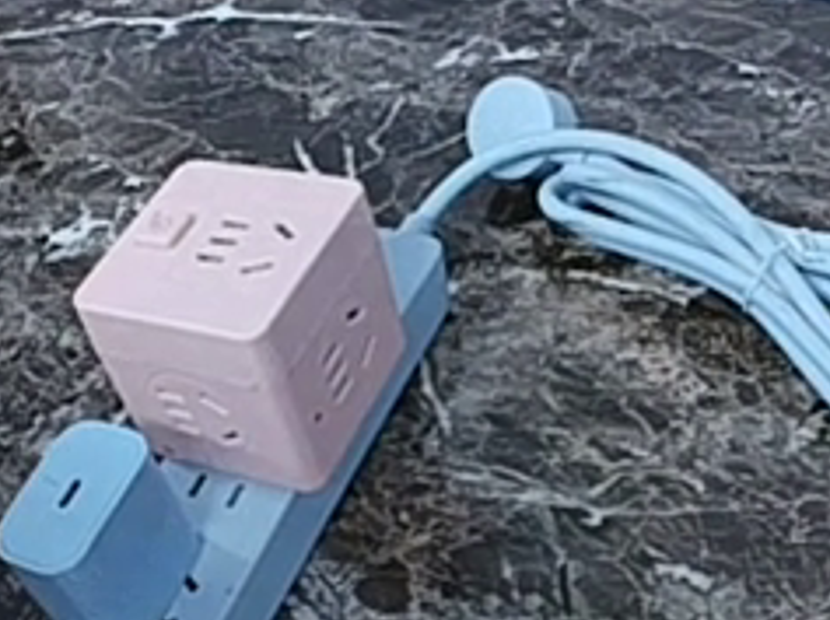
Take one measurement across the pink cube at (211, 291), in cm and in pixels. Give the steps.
Real span ≈ 8.1 cm
Edges: (119, 238), (380, 389)
Span in pixels = √((380 - 119)² + (389 - 238)²) = 302 px
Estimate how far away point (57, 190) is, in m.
0.457
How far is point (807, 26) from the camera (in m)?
0.477
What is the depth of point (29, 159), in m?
0.476
